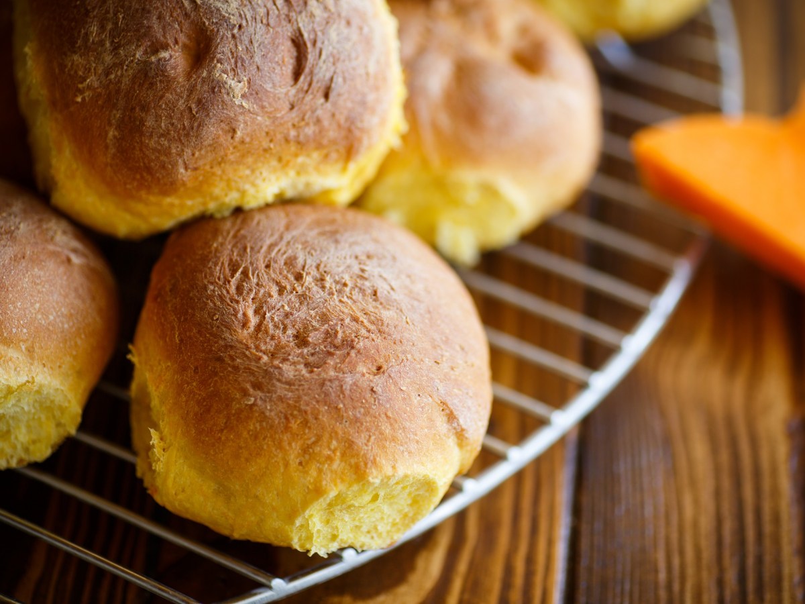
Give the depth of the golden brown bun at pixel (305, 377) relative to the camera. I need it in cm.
approx. 26.8 centimeters

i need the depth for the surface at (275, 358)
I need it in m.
approx. 0.270 meters

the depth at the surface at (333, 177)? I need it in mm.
approx. 304 millimeters

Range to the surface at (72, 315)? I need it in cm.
approx. 28.4 centimeters

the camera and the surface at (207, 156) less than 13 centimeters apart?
no

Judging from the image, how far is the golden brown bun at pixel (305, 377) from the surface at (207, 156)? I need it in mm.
approx. 57 millimeters

